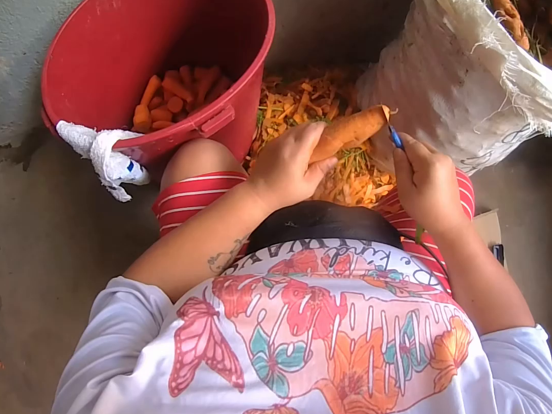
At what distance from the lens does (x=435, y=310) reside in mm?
241

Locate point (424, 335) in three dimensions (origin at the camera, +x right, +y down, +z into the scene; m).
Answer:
(0.122, 0.108, 0.227)

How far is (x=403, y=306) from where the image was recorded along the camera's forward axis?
9.73 inches

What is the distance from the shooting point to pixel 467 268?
325mm

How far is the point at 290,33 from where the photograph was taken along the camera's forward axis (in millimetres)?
855

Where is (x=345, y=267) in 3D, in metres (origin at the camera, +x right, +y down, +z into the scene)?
(0.074, 0.066, 0.331)

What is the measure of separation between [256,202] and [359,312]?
7.85 inches

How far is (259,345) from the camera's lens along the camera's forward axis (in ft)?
0.765

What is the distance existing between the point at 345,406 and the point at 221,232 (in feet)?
0.814

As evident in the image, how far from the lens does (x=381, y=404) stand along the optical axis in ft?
0.622

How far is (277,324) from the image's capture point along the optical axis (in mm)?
245

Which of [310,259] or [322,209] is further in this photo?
[322,209]

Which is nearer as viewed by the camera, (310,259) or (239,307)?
(239,307)

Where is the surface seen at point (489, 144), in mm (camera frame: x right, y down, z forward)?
(468, -140, 569)

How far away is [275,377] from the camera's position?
0.707 ft

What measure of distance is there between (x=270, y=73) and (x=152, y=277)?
0.817m

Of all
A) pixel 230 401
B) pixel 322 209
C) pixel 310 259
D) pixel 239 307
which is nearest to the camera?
pixel 230 401

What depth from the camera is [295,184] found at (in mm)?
391

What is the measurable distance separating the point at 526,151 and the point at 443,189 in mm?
1108

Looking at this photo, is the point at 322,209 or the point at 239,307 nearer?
the point at 239,307

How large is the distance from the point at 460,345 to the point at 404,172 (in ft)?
0.687

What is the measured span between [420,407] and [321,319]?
11.1cm

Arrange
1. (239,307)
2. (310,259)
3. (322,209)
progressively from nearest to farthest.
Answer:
(239,307) < (310,259) < (322,209)
